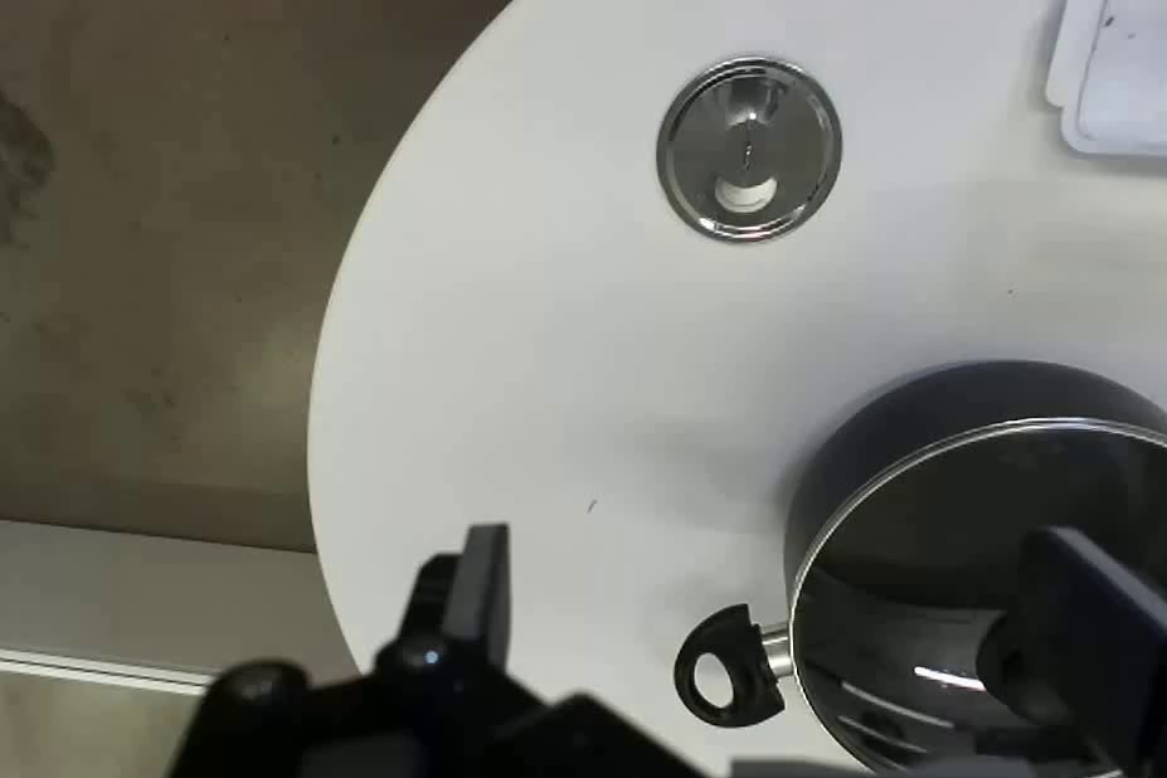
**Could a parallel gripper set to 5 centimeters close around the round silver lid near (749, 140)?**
no

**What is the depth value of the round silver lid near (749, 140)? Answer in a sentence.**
The round silver lid near (749, 140) has a depth from the camera of 0.51 meters.

